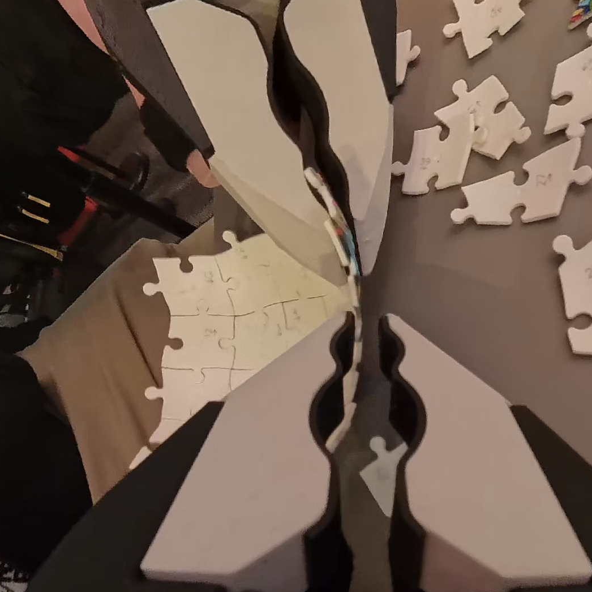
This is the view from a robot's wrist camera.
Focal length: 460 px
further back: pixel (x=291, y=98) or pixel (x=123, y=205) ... pixel (x=123, y=205)
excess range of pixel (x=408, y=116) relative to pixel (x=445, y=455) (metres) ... 0.129
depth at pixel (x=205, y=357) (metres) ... 0.205
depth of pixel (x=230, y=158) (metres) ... 0.147
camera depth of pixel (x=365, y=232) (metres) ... 0.154
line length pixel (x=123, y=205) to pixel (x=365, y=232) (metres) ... 0.655
